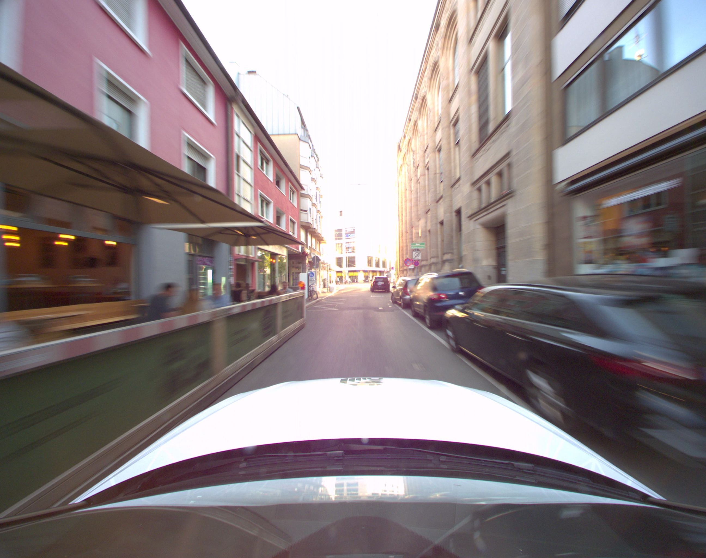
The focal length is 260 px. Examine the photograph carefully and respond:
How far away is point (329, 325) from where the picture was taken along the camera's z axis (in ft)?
28.6

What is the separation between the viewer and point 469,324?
4471mm

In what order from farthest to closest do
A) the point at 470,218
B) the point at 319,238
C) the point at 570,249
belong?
the point at 319,238 → the point at 470,218 → the point at 570,249

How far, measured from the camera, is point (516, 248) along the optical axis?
352 inches

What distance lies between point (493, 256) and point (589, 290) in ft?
33.4

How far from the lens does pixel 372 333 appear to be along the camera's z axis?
23.5 feet

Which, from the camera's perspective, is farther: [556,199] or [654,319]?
[556,199]

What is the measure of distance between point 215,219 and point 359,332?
4.45 meters

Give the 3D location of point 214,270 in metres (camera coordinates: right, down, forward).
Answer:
(-6.13, -0.27, 11.30)

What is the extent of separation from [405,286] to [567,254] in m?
7.03

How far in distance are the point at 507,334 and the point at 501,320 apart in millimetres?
304

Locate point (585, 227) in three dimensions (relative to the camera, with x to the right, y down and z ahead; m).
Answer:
(6.00, -1.29, 6.95)

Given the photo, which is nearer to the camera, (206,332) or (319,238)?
(206,332)

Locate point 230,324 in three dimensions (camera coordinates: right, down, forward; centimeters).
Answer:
(-193, 71, 401)

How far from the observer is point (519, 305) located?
11.0ft

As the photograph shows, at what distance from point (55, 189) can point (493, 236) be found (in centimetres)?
1318

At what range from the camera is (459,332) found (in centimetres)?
496

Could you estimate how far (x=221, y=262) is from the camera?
11355 millimetres

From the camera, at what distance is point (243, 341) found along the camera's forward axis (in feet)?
14.8

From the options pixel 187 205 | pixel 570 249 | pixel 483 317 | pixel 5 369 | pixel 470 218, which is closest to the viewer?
pixel 5 369

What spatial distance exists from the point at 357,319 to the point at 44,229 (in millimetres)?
8189

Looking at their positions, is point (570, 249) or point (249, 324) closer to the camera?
point (249, 324)

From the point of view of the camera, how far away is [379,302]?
1663cm
